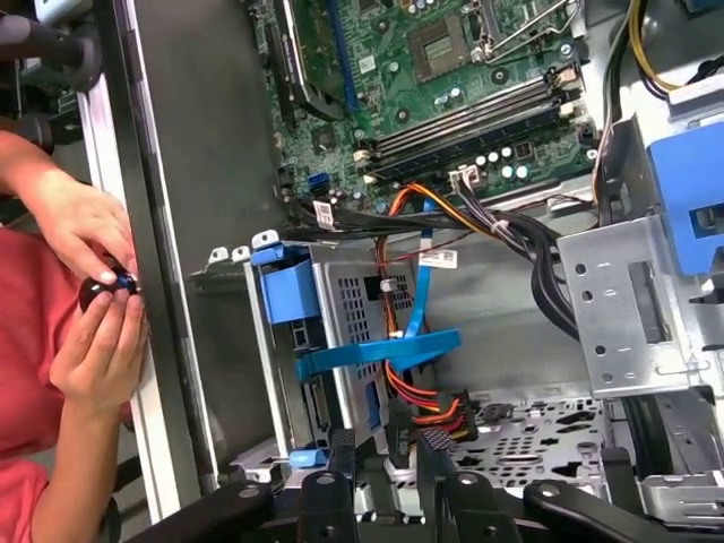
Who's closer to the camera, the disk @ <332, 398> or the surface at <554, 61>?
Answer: Pretty sure it's the disk @ <332, 398>.
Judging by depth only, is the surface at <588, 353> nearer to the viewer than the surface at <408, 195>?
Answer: Yes
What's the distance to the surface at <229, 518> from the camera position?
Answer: It's 3.9 in away.
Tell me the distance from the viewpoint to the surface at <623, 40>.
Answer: Depth: 10.7 in.
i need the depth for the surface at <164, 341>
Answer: About 9.8 in.
